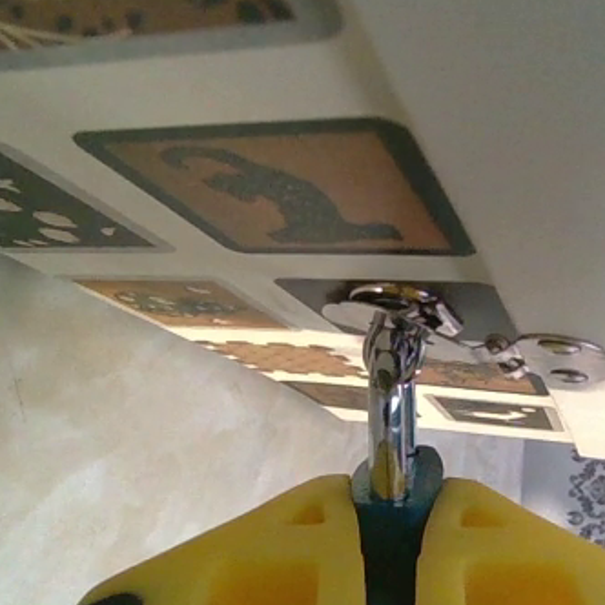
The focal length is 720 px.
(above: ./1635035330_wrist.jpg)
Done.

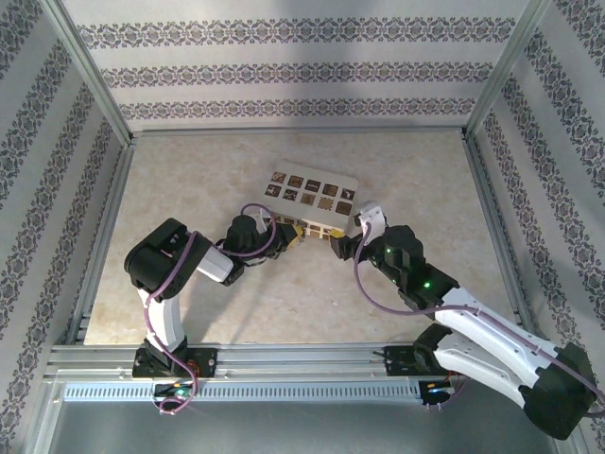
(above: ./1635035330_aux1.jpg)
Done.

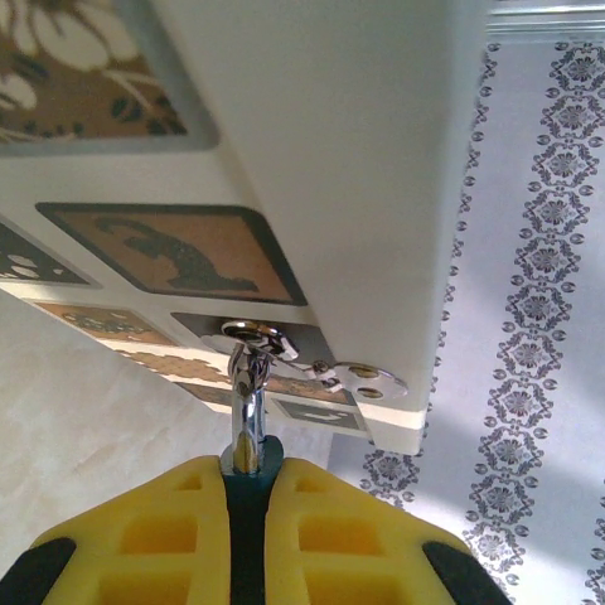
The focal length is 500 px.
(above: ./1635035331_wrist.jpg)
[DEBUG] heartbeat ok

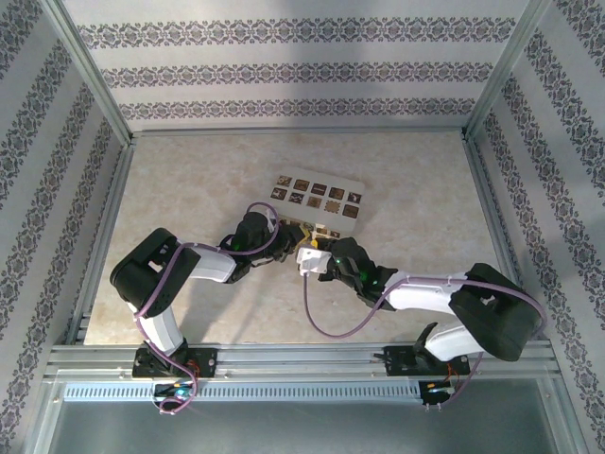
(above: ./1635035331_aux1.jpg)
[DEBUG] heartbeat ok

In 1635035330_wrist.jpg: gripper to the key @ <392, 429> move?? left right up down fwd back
right by 0.000 m / up by 0.016 m / back by 0.001 m

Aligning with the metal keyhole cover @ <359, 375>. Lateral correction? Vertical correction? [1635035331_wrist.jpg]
right by 0.021 m / up by 0.019 m

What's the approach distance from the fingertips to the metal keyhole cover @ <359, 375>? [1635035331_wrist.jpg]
0.009 m

